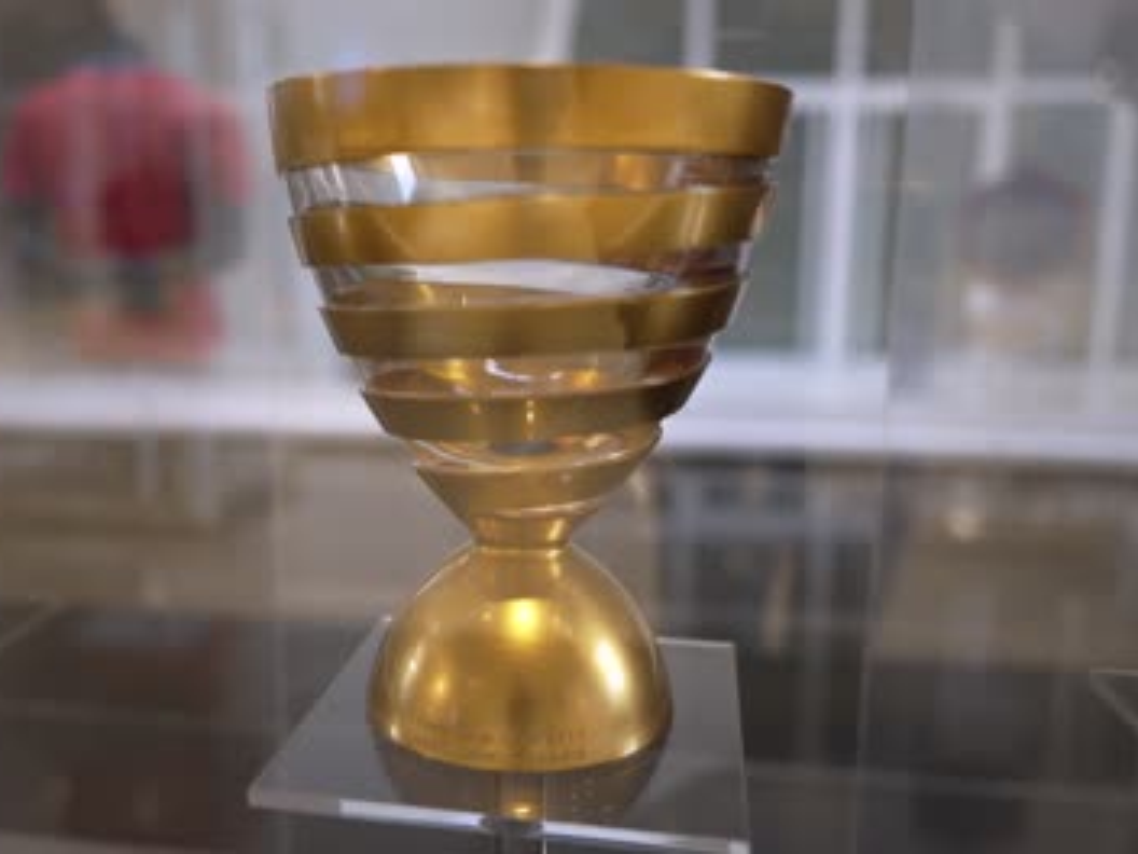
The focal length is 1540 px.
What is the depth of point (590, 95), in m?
0.923
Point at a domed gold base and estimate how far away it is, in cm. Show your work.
Location: (522, 664)
Endpoints: (376, 664), (664, 671)
Span in pixels = √((664 - 376)² + (671 - 664)²) = 288 px
Real span ≈ 19.5 cm
Depth = focal length · real span / span in pixels = 1540 · 19.5 / 288 = 104.3 cm
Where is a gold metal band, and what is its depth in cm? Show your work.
Location: (522, 111)
Endpoints: (276, 111), (787, 111)
Span in pixels = 787 - 276 = 511 px
Real span ≈ 30.8 cm
Depth = focal length · real span / span in pixels = 1540 · 30.8 / 511 = 92.8 cm
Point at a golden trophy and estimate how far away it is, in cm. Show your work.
Location: (525, 357)
Endpoints: (518, 771), (531, 66)
Span in pixels = √((531 - 518)² + (771 - 66)²) = 705 px
Real span ≈ 44.9 cm
Depth = focal length · real span / span in pixels = 1540 · 44.9 / 705 = 98.1 cm
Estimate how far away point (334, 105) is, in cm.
94.6
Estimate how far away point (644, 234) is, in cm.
95.9
